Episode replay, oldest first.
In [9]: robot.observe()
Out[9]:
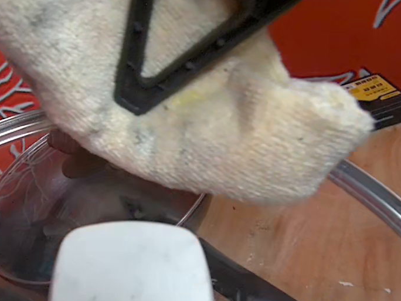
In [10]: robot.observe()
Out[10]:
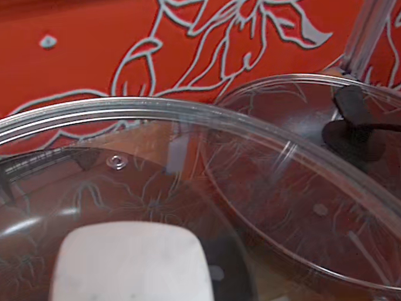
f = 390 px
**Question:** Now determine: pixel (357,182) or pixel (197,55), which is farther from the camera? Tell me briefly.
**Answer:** Pixel (197,55) is farther.

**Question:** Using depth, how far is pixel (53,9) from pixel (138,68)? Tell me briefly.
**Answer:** Best guess: 14.9 centimetres.

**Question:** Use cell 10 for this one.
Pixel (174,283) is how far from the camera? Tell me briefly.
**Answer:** Around 9.3 centimetres.

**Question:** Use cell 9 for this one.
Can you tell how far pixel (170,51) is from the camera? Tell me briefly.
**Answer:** 17.5 centimetres, roughly.

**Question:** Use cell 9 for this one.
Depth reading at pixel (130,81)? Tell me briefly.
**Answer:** Close to 17.5 centimetres.

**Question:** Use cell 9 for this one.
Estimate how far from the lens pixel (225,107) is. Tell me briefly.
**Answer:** Maybe 17.5 centimetres.

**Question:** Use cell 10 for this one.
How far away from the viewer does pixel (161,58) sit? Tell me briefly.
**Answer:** 59.3 centimetres, roughly.

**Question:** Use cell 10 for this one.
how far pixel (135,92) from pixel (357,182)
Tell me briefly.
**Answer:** The distance is about 44.0 centimetres.

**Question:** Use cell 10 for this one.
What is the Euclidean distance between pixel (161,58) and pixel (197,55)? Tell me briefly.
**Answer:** I'd say 6.2 centimetres.

